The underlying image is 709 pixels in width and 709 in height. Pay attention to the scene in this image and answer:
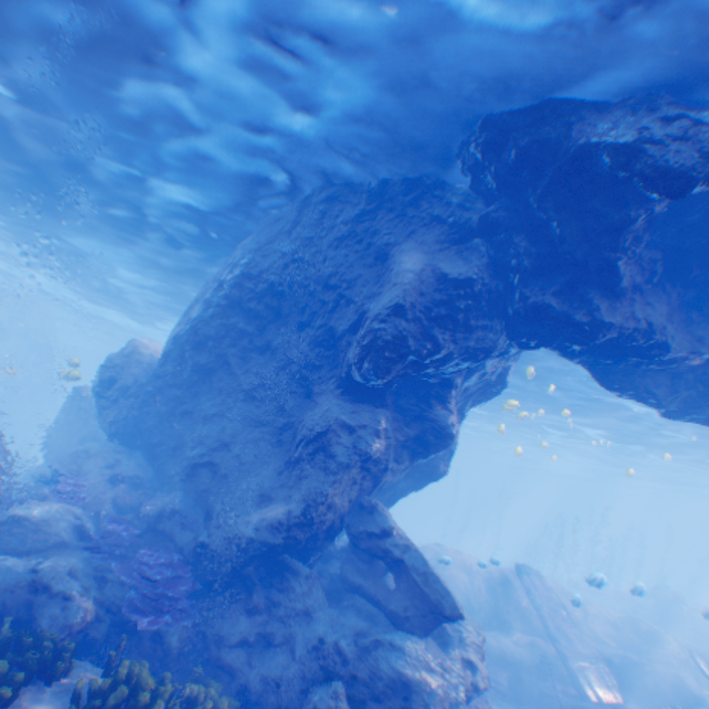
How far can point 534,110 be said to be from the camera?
869 centimetres

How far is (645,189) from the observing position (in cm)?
788

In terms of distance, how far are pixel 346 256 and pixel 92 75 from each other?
6.60m

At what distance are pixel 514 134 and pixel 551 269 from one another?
2.54 m

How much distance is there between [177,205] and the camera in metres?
15.7

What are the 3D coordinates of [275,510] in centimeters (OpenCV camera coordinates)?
(-180, 352, 1052)

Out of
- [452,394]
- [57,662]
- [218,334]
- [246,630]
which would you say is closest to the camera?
[57,662]

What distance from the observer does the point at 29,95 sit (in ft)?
38.4

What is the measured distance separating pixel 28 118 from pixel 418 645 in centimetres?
1604

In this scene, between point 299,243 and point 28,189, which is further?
point 28,189

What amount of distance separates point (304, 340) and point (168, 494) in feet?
18.8

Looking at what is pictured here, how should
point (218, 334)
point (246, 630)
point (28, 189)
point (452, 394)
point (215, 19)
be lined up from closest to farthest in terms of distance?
point (215, 19) < point (246, 630) < point (452, 394) < point (218, 334) < point (28, 189)

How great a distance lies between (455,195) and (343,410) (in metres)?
5.25

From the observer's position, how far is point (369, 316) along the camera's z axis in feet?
34.0

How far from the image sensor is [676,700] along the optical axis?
17.9 m

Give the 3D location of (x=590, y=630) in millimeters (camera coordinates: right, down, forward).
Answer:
(10853, 12859, 22459)

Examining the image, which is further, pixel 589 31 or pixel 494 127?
pixel 494 127

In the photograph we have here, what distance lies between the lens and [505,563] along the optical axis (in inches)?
2024

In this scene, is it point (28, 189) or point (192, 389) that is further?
point (28, 189)

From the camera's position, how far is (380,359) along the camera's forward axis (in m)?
10.1

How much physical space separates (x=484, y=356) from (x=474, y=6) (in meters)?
6.09

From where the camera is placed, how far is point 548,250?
9.90m

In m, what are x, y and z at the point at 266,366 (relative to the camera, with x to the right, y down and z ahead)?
(-2.48, 0.38, 13.28)
